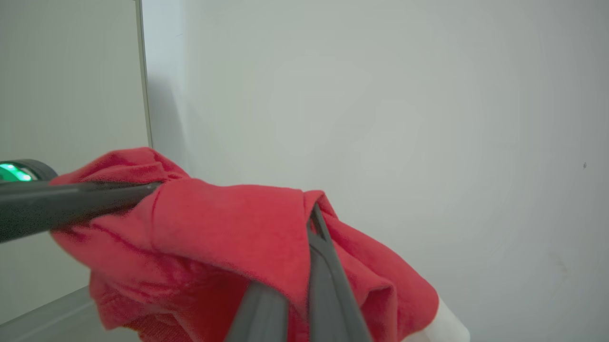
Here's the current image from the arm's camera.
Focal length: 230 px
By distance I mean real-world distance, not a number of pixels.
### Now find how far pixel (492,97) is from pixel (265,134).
approximately 51.5 centimetres

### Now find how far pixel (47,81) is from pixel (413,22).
approximately 68.5 centimetres

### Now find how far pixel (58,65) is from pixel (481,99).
approximately 77.4 centimetres

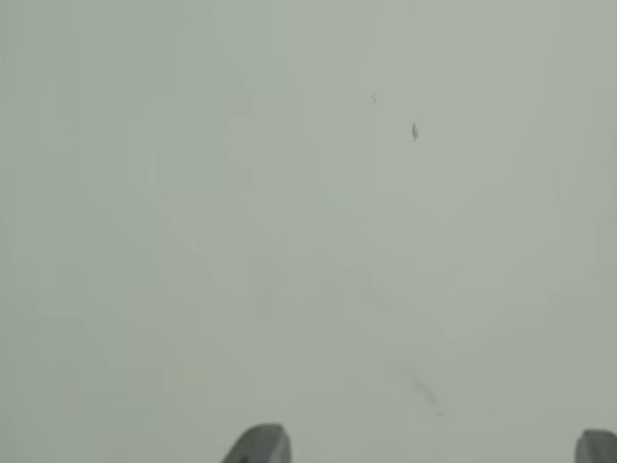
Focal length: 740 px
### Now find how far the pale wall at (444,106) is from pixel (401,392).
approximately 18.4 centimetres

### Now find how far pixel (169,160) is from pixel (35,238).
approximately 9.8 centimetres

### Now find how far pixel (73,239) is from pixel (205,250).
approximately 8.0 centimetres

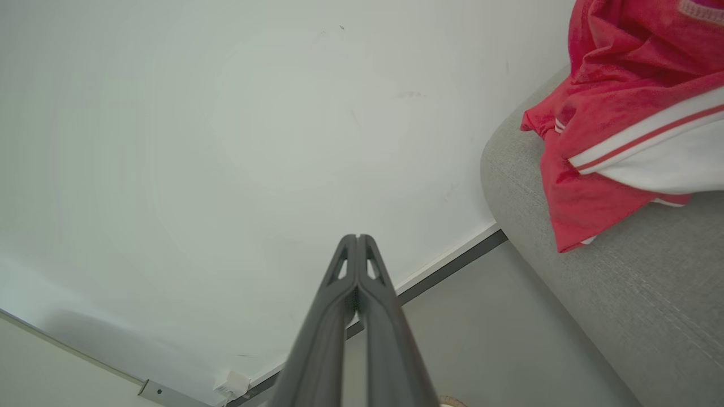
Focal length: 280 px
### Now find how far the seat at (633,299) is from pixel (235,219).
approximately 67.5 centimetres

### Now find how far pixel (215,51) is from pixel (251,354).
approximately 87.0 centimetres

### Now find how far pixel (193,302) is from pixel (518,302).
approximately 84.6 centimetres

